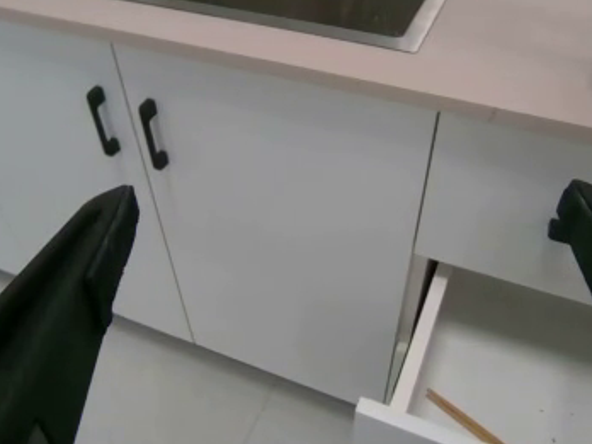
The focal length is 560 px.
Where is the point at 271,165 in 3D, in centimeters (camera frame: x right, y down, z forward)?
(-3.0, -6.7, 66.9)

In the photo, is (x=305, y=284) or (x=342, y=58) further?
(x=305, y=284)

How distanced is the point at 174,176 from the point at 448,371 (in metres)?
0.459

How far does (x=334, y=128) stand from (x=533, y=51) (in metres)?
0.220

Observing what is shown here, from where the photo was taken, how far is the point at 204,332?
3.280ft

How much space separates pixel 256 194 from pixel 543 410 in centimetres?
47.3

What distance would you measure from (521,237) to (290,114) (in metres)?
0.286

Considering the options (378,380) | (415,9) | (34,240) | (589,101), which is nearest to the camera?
(589,101)

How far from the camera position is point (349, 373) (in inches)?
35.57

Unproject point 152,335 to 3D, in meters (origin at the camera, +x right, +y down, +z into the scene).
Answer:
(-0.299, 0.237, 1.153)

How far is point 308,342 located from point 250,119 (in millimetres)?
408

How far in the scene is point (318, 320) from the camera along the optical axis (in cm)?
84.1

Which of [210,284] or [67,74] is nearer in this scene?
[67,74]

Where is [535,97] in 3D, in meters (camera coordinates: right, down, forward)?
(0.218, -0.114, 0.501)

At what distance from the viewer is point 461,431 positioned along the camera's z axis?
690 mm

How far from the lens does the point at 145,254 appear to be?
909mm

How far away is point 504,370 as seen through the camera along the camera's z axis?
750 mm

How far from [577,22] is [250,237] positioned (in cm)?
47.8

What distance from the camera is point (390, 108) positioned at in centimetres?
55.3

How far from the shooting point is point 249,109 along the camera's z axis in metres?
0.624

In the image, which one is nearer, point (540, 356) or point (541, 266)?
point (541, 266)

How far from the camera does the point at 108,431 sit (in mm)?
1038

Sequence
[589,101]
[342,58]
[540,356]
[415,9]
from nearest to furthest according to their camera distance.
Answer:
[589,101], [342,58], [415,9], [540,356]
